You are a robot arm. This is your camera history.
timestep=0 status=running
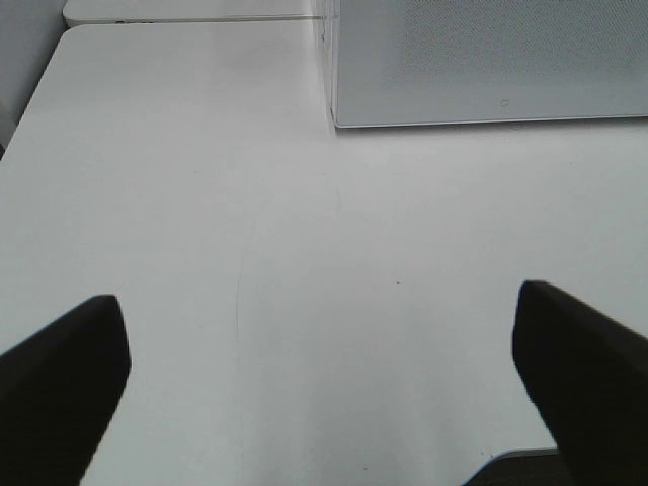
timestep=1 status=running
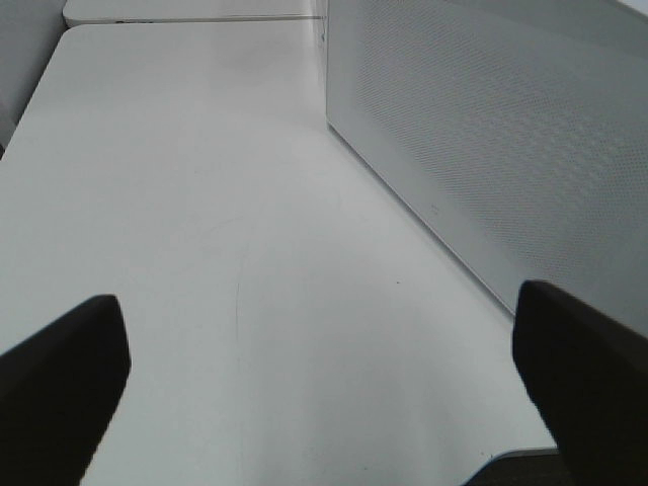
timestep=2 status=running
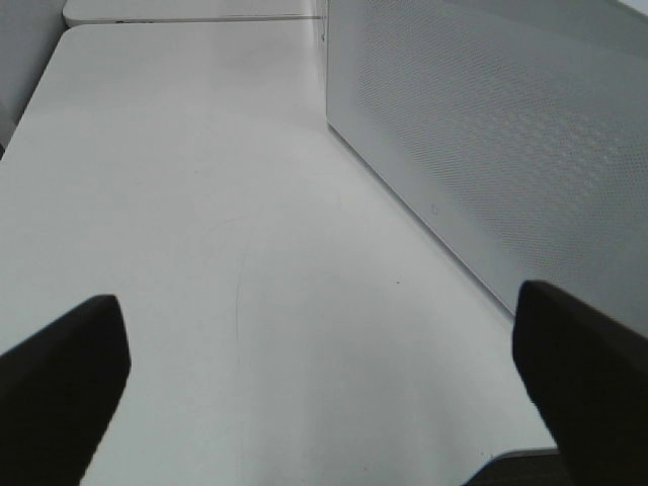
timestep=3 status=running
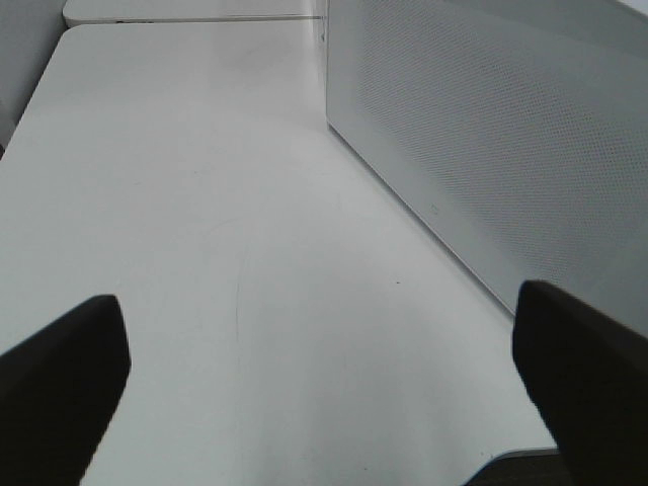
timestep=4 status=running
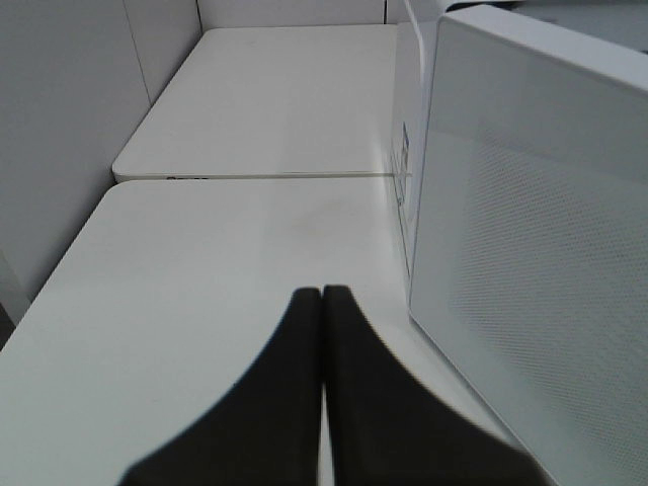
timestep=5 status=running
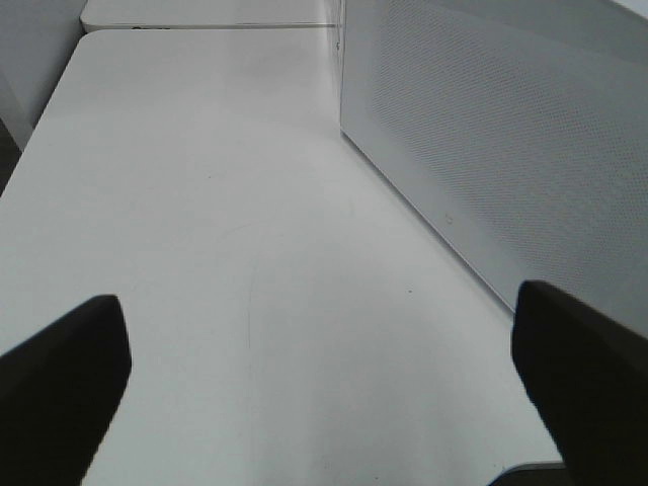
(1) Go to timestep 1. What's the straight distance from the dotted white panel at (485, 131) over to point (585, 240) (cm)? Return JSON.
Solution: {"value_cm": 9.3}
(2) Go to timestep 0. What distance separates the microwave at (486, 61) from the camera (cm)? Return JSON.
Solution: {"value_cm": 47.9}
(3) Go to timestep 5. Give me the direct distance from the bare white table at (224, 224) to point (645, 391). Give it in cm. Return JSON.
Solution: {"value_cm": 39.5}
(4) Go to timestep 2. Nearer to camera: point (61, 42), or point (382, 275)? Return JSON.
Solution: {"value": "point (382, 275)"}
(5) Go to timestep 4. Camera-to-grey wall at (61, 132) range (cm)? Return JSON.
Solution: {"value_cm": 52.8}
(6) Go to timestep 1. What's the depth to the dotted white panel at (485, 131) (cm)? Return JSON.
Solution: {"value_cm": 33.5}
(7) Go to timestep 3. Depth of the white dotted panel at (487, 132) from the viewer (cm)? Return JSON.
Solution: {"value_cm": 33.4}
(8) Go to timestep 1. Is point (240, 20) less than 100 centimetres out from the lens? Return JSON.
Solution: {"value": true}
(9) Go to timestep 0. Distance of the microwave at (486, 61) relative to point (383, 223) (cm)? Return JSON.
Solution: {"value_cm": 18.4}
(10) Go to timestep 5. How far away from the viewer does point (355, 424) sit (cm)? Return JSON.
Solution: {"value_cm": 33.6}
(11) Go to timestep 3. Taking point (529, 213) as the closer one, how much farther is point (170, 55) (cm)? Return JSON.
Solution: {"value_cm": 30.8}
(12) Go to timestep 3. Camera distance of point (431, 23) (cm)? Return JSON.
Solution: {"value_cm": 33.9}
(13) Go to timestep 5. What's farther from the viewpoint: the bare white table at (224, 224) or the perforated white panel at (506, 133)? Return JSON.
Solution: {"value": "bare white table"}
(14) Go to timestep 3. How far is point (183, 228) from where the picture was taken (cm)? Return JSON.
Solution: {"value_cm": 45.7}
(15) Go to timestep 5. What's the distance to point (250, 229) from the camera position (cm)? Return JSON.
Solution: {"value_cm": 44.5}
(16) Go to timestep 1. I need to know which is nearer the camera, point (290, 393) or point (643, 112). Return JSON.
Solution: {"value": "point (643, 112)"}
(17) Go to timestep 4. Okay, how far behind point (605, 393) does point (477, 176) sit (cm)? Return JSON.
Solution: {"value_cm": 4.1}
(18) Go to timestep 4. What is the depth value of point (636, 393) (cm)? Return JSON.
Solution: {"value_cm": 22.8}
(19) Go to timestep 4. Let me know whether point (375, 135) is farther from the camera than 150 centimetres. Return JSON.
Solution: {"value": false}
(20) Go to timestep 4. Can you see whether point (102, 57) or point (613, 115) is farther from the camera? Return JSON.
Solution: {"value": "point (102, 57)"}
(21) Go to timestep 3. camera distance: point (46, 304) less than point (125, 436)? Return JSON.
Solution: {"value": false}
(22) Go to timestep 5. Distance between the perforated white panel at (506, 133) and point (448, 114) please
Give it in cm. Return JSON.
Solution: {"value_cm": 5.5}
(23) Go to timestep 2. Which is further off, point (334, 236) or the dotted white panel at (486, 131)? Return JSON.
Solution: {"value": "point (334, 236)"}
